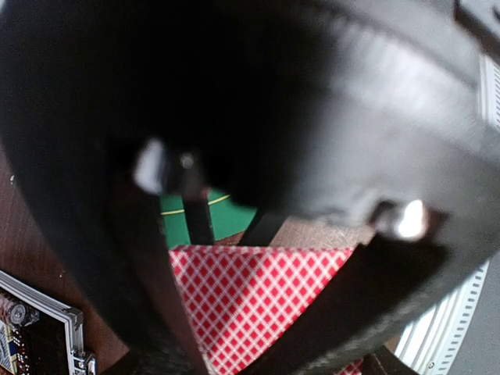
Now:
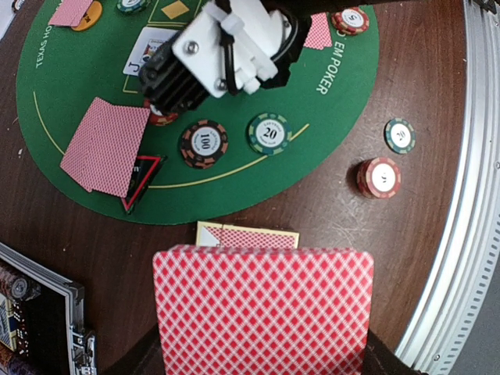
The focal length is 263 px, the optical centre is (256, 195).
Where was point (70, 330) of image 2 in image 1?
[71, 354]
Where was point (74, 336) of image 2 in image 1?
[75, 360]
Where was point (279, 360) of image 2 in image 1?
moved
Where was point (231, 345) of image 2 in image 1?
moved
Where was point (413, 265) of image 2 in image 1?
hidden
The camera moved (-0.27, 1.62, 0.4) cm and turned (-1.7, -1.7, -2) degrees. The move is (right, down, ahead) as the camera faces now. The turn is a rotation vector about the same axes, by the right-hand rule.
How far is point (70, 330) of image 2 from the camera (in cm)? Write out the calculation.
In image 1: (71, 354)
Lens distortion: too large to triangulate
Depth ≈ 20.1 cm
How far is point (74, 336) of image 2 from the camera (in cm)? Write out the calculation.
In image 1: (75, 360)
Lens distortion: too large to triangulate
Depth ≈ 20.2 cm
